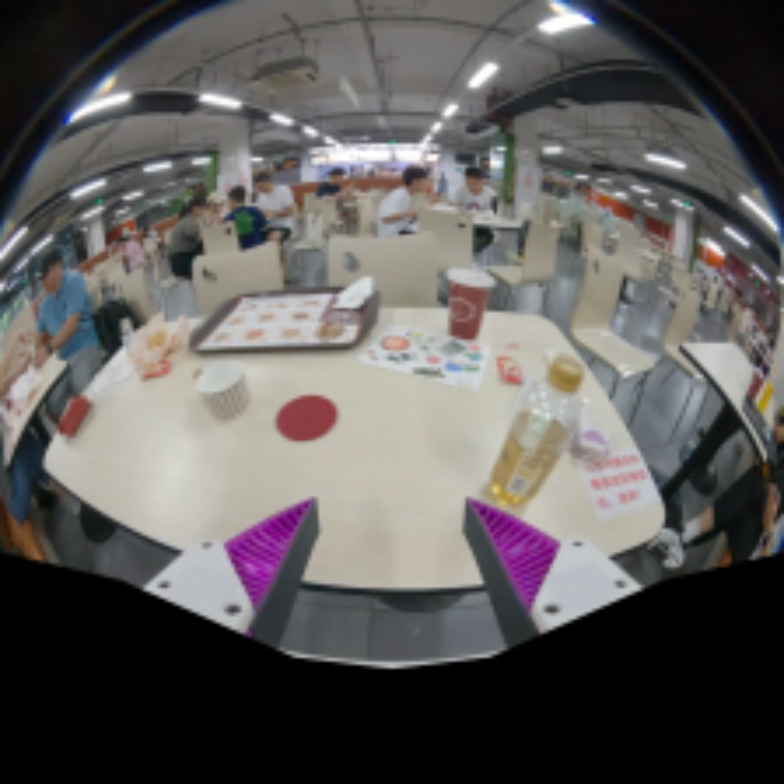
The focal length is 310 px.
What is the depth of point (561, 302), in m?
2.712
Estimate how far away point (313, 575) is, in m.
0.246
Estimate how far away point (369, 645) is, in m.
0.705
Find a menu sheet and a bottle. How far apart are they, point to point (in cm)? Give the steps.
Menu sheet: pixel (446, 362), depth ~ 52.2 cm
Bottle: pixel (544, 414), depth ~ 21.7 cm
Difference in the image plane ~ 7.3 cm
Depth difference = 52.2 - 21.7 = 30.5 cm
Distance = sqrt(difference in the image plane**2 + depth difference**2) = sqrt(7.3**2 + 30.5**2) = 31.4 cm
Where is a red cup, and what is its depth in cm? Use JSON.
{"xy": [470, 288], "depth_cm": 51.1}
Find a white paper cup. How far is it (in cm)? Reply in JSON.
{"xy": [225, 376], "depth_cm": 43.1}
